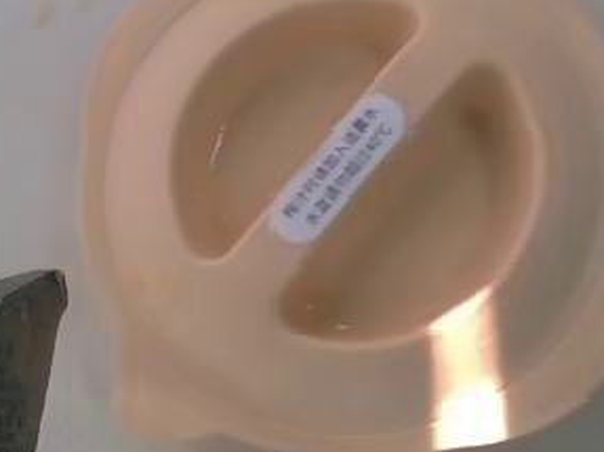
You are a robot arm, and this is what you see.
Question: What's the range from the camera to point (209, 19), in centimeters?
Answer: 19.9 centimeters.

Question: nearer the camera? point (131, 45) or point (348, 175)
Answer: Point (348, 175).

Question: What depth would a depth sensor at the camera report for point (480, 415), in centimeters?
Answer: 17.0 centimeters.

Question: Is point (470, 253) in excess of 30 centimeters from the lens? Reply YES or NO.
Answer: NO.

